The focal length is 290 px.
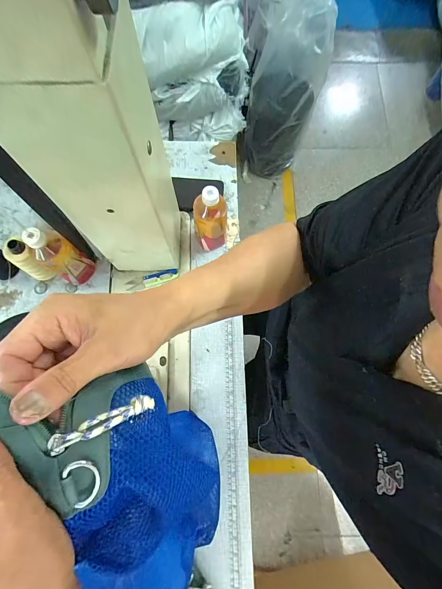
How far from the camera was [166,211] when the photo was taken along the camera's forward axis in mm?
657

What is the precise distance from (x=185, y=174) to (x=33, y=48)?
0.52 metres

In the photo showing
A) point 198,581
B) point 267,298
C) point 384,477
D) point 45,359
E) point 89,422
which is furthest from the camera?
point 198,581

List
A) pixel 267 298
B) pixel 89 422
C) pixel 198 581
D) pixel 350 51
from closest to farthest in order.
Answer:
pixel 89 422
pixel 267 298
pixel 198 581
pixel 350 51

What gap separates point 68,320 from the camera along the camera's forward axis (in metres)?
0.19

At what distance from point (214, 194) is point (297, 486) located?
4.184 ft

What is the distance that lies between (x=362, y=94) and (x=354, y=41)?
282 millimetres

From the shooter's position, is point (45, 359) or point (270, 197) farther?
point (270, 197)

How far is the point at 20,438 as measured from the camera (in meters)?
0.17

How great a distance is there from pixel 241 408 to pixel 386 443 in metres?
0.39

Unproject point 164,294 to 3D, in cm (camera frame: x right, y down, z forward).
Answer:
(-4.6, 0.0, 23.7)

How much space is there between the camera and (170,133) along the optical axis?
4.097 feet

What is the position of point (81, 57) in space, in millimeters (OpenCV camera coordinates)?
(-106, -180, 221)

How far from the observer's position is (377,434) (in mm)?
249

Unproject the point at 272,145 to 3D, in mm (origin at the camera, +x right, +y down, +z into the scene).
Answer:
(231, -670, 1302)

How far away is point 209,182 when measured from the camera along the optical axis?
71.3 cm

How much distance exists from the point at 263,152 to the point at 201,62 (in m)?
0.51

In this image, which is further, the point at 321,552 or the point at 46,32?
the point at 321,552

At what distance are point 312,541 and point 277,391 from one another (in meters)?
1.03

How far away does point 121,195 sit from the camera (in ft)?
1.29

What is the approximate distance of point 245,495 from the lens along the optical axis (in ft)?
1.83

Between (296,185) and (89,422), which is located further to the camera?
(296,185)

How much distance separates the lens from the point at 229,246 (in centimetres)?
69.3
